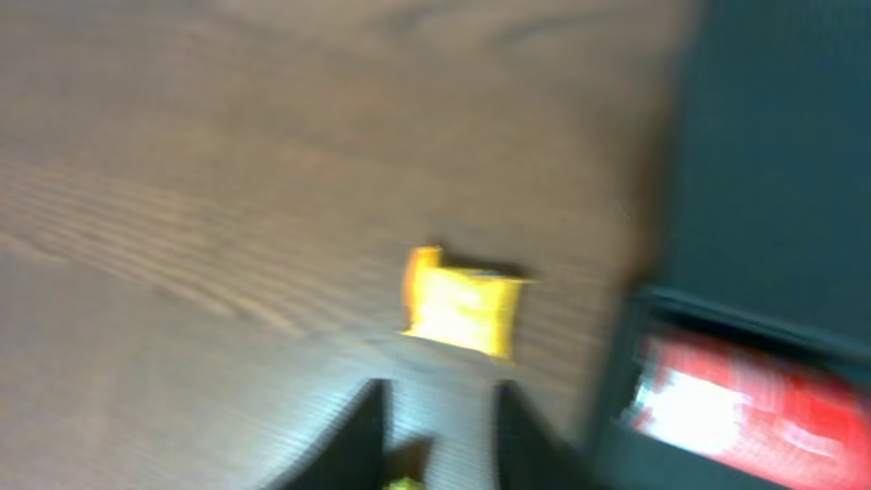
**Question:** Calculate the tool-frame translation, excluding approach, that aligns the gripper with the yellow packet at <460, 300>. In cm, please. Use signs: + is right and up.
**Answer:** 1.5, -8.8

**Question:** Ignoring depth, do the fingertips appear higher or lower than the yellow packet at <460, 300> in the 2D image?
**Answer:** lower

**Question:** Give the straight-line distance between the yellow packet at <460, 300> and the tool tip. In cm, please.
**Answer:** 19.6

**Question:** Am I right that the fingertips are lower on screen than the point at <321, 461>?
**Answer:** no

